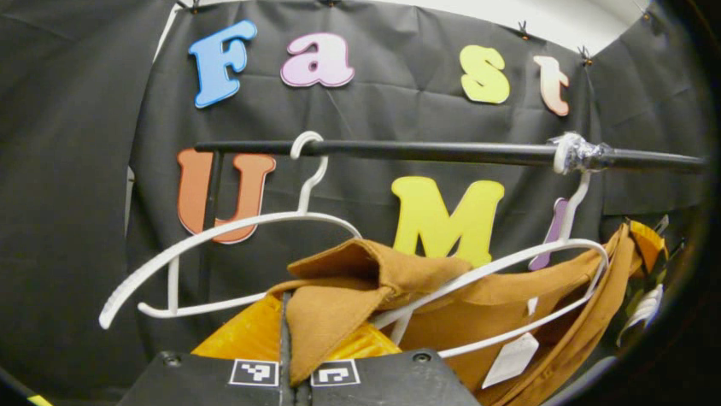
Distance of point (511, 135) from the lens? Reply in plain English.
In this image, the depth of point (511, 135) is roughly 72.7 cm.
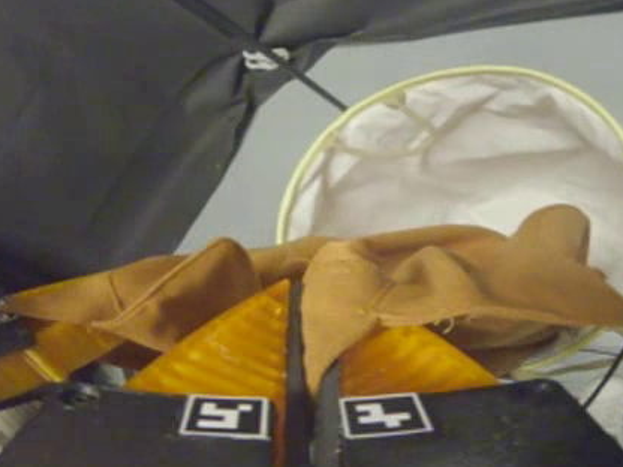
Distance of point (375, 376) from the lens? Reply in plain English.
In this image, the depth of point (375, 376) is roughly 10.5 cm.
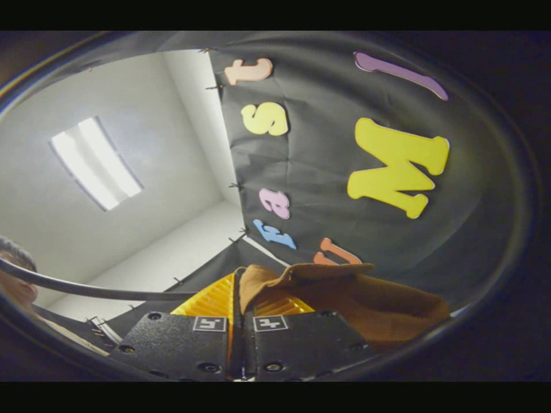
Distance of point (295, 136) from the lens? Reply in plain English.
In this image, the depth of point (295, 136) is roughly 54.4 cm.
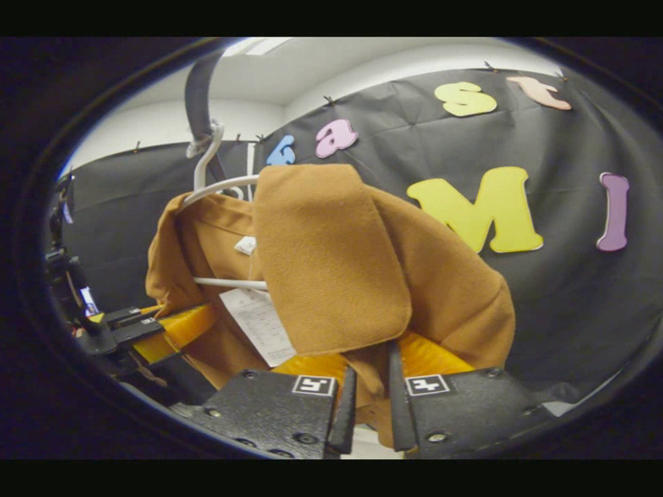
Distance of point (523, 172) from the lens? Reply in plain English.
In this image, the depth of point (523, 172) is roughly 29.3 cm.
